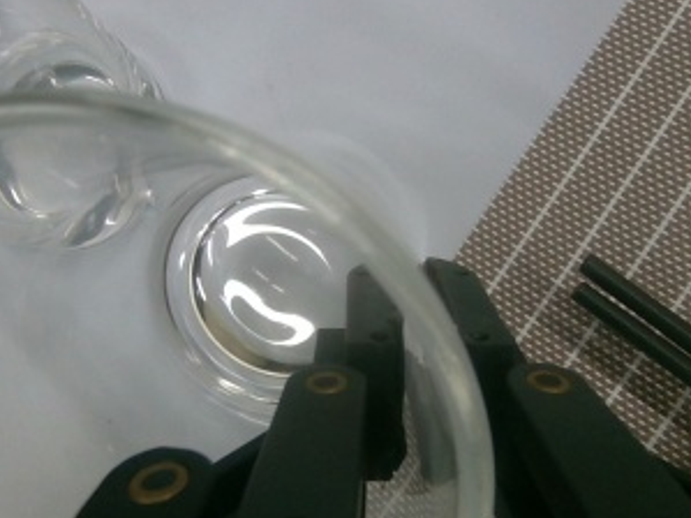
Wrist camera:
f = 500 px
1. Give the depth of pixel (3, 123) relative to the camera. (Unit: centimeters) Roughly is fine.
15 cm
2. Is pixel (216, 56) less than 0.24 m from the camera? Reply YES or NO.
YES
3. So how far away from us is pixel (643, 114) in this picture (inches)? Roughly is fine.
5 in
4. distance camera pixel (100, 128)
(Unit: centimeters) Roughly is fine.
14 cm
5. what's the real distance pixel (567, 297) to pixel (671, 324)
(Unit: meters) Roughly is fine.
0.03 m
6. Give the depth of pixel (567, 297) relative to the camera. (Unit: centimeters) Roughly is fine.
12 cm
